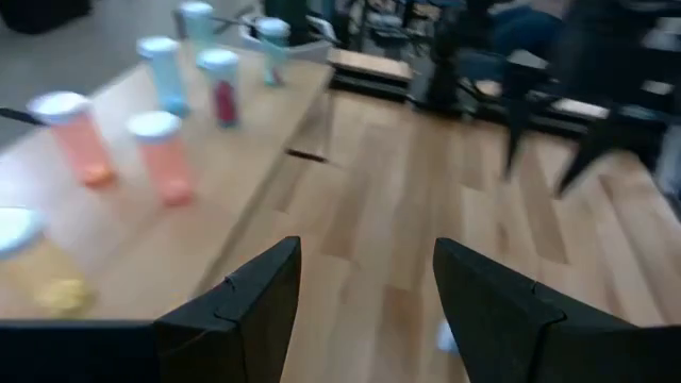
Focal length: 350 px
If the image were wrongly displayed as its mirror image, which way would one look from the pink bottle at column 152, row 126 to find the cap at column 22, row 222, left or right? Answer: Right
If you flipped this picture across its vertical axis, on which side of the pink bottle at column 152, row 126 would the cap at column 22, row 222 be: right or left? Answer: Right
